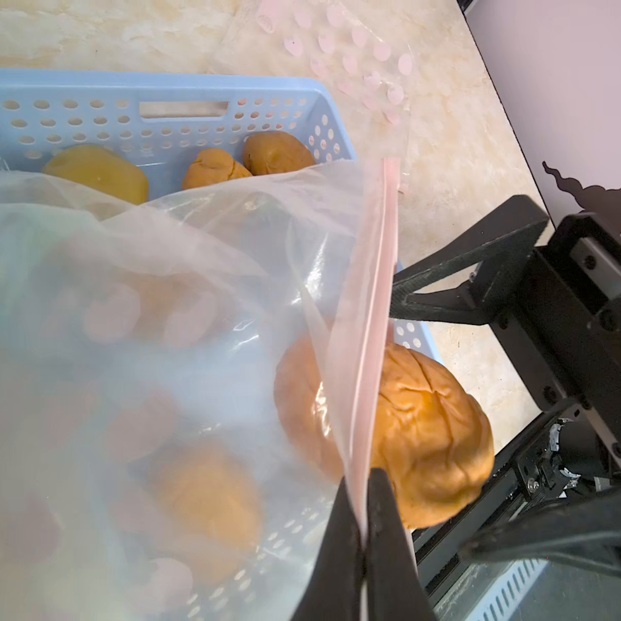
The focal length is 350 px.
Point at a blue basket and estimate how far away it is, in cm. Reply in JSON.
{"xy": [126, 86], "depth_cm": 23.7}
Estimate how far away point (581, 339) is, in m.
0.15
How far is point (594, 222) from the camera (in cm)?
14.9
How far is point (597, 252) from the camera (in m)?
0.15
